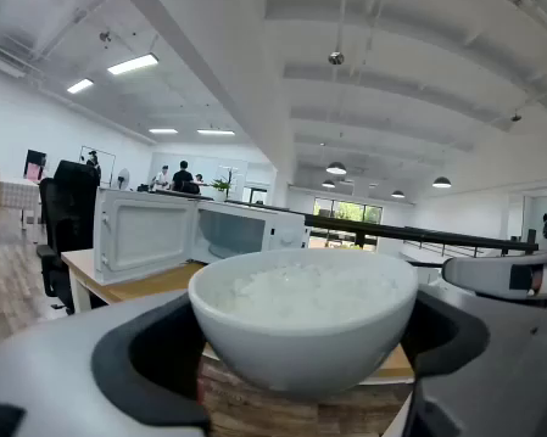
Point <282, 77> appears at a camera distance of 295 centimeters.
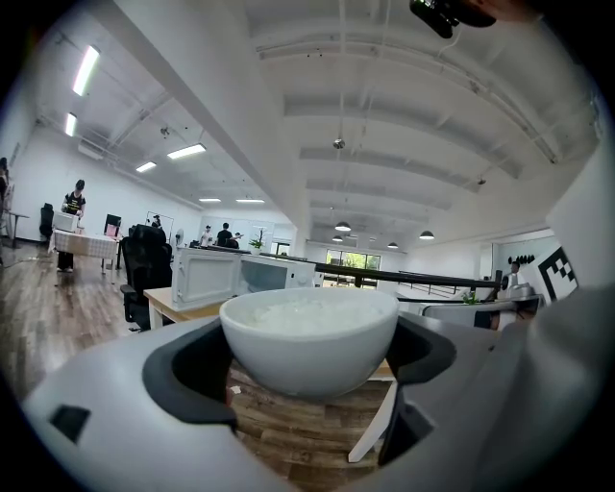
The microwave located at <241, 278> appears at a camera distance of 83 centimeters.
